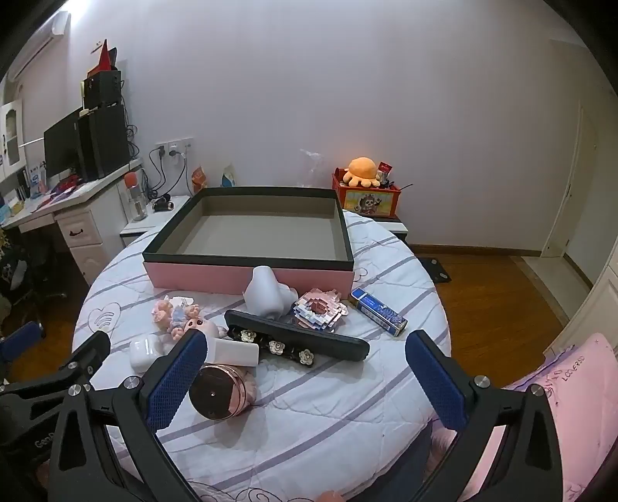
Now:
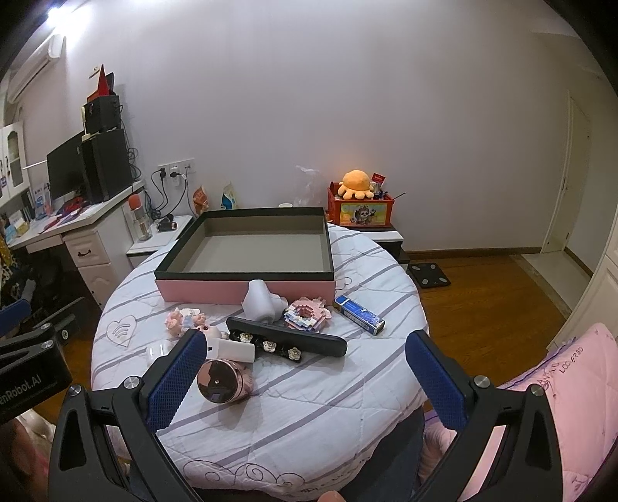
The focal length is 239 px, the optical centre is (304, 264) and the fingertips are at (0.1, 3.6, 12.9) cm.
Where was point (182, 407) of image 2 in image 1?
[180, 410]
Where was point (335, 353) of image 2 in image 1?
[353, 357]
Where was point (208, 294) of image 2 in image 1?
[204, 281]
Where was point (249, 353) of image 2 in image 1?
[252, 356]
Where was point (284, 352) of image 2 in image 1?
[294, 355]
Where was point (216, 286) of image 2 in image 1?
[214, 272]
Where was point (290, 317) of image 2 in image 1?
[300, 313]
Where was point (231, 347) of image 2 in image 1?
[230, 349]
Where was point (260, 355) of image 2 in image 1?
[264, 357]
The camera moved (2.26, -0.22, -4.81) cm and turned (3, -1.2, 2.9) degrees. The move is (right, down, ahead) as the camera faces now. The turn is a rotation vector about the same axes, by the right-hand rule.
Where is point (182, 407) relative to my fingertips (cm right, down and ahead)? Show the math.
Match in image 1: (180, 410)
Lens distortion: too large to triangulate
Depth by eye ≈ 20.7 cm
Right of the camera ≈ -13.7 cm
Down from the camera ≈ 16.1 cm
Offset = (right, down, depth) − fingertips = (-13.7, 16.1, 20.7) − (0.1, 3.6, 12.9) = (-13.8, 12.5, 7.8) cm
Would closing now pinch that exact spot? no
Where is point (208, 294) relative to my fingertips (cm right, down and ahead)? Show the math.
Match in image 1: (204, 281)
Lens distortion: small
Without the rotation = (204, 281) rotated by (-3, 1.2, -2.9) degrees = (211, 298)
Parallax in y = 298 − 294 = 4 px, too small to triangulate
Depth by eye ≈ 34.1 cm
Right of the camera ≈ -14.6 cm
Down from the camera ≈ 4.5 cm
Offset = (right, down, depth) − fingertips = (-14.6, 4.5, 34.1) − (0.1, 3.6, 12.9) = (-14.7, 0.9, 21.2) cm
Would closing now pinch that exact spot? no
